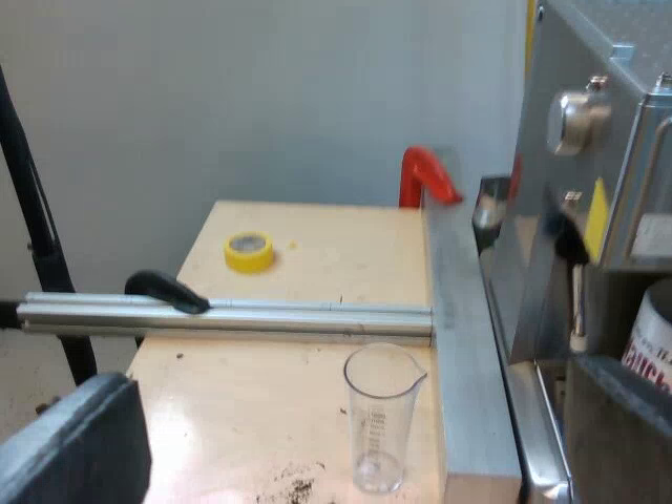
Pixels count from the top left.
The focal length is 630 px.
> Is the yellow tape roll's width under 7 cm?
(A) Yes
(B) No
A
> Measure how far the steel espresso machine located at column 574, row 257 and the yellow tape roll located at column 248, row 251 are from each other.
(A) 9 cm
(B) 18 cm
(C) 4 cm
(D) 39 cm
D
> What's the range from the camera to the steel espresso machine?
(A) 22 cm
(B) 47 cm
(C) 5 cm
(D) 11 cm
B
